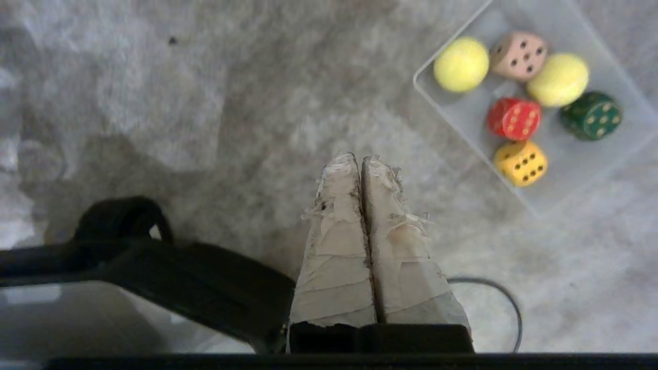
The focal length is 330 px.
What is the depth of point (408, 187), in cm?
50.4
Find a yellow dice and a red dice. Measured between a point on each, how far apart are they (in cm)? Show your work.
Yellow dice: pixel (519, 160), depth ~ 42.9 cm
Red dice: pixel (515, 113), depth ~ 41.2 cm
Gap in the image plane ~ 5.9 cm
Depth gap = 42.9 - 41.2 = 1.7 cm
Straight-line distance = sqrt(gap in the image plane**2 + depth gap**2) = sqrt(5.9**2 + 1.7**2) = 6.1 cm
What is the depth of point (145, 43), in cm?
44.7
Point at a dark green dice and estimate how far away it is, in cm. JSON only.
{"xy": [590, 117], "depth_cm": 40.7}
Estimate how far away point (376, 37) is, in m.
0.435
